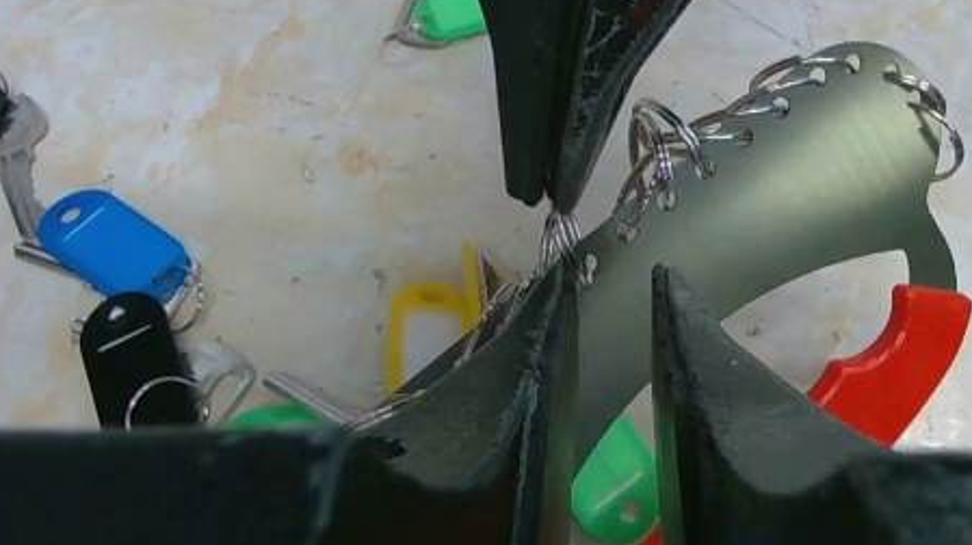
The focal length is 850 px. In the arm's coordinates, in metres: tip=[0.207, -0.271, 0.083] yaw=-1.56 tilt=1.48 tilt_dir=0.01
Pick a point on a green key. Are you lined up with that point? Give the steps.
Green key: at (615, 483)
Where the gripper would land, going straight down: (620, 329)
Error right in the picture ~ -0.002 m
Error up in the picture ~ -0.018 m
Picture right, in the arm's axes = (cos(yaw), sin(yaw)) = (cos(-1.56), sin(-1.56)) = (0.011, -1.000)
Picture up, in the arm's axes = (-sin(yaw), cos(yaw)) = (1.000, 0.011)
Move = error right * picture right + error up * picture up = -0.002 * (0.011, -1.000) + (-0.018) * (1.000, 0.011) = (-0.018, 0.002) m
Goal = tip + move = (0.207, -0.271) + (-0.018, 0.002) = (0.189, -0.269) m
Distance to move = sqrt((-0.018)**2 + 0.002**2) = 0.018 m
Lined up (within 0.02 m)? 0.018 < 0.02, so yes
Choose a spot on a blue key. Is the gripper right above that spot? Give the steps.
Blue key: at (111, 245)
Where the gripper would land, going straight down: (620, 329)
Error right in the picture ~ -0.141 m
Error up in the picture ~ 0.046 m
Picture right, in the arm's axes = (cos(yaw), sin(yaw)) = (cos(-1.56), sin(-1.56)) = (0.011, -1.000)
Picture up, in the arm's axes = (-sin(yaw), cos(yaw)) = (1.000, 0.011)
Move = error right * picture right + error up * picture up = -0.141 * (0.011, -1.000) + 0.046 * (1.000, 0.011) = (0.044, 0.142) m
Goal = tip + move = (0.207, -0.271) + (0.044, 0.142) = (0.251, -0.129) m
Distance to move = sqrt(0.044**2 + 0.142**2) = 0.149 m
Lined up (within 0.02 m)? 0.149 >= 0.02, so no
